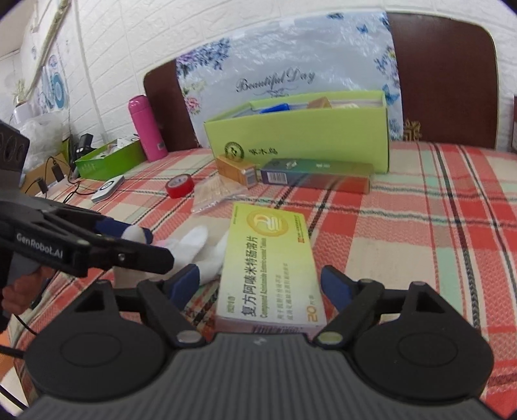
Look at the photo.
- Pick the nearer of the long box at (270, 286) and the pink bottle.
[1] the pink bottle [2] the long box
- [2]
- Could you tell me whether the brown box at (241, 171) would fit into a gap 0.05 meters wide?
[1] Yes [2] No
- [1]
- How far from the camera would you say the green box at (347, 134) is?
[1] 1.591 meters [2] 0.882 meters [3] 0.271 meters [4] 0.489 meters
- [3]
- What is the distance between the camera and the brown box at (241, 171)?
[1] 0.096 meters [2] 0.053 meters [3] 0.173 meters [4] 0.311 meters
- [4]
